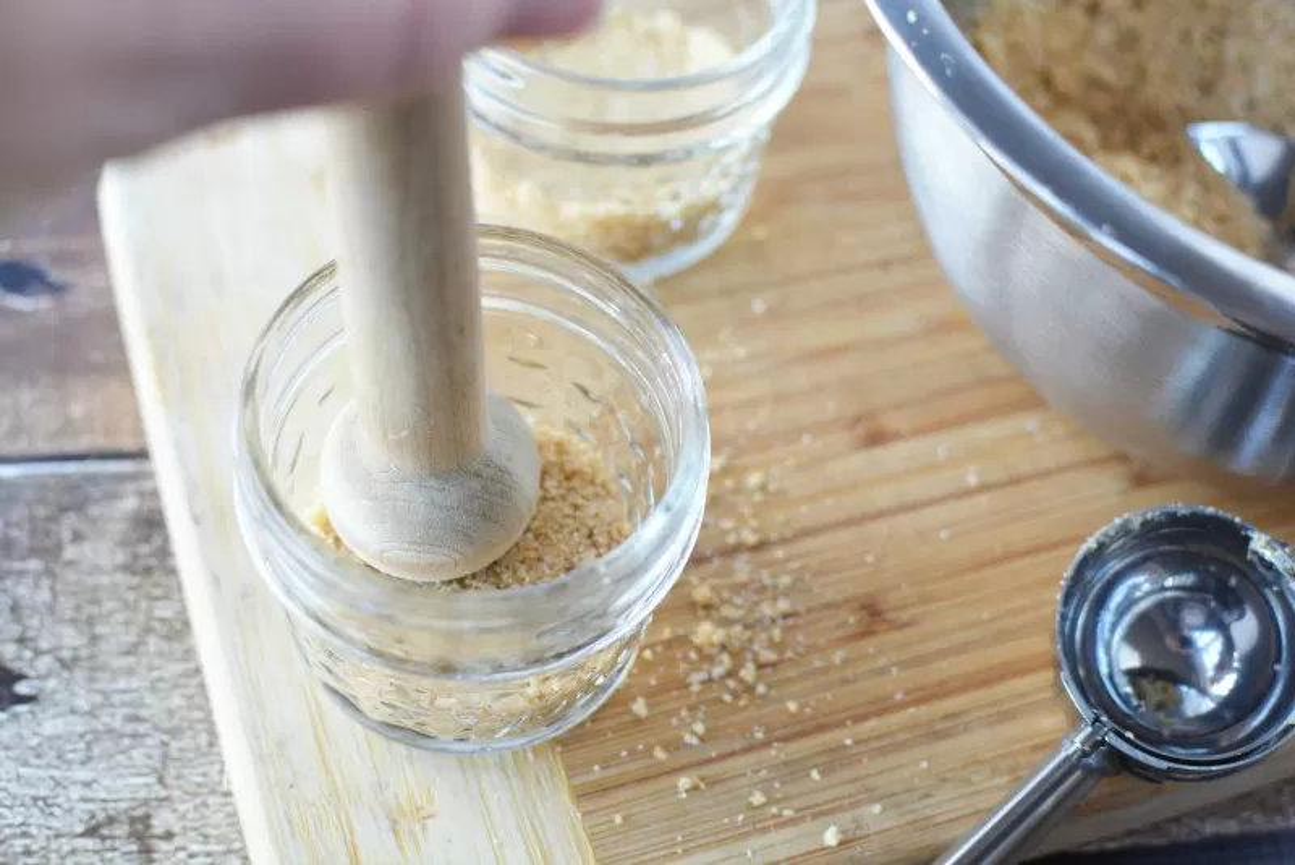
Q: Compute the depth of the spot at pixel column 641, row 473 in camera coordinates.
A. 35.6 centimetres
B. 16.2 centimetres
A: A. 35.6 centimetres
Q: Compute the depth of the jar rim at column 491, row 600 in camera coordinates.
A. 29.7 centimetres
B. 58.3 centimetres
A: A. 29.7 centimetres
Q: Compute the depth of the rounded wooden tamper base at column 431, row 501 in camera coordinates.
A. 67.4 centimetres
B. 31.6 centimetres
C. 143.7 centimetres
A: B. 31.6 centimetres
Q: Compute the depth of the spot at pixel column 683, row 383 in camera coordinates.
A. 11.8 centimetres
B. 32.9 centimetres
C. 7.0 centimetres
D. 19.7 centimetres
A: B. 32.9 centimetres
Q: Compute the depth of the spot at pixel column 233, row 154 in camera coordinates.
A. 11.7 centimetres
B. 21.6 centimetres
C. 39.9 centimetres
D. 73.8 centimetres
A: C. 39.9 centimetres
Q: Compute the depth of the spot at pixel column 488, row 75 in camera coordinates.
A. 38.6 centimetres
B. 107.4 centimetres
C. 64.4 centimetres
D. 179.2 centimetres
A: A. 38.6 centimetres
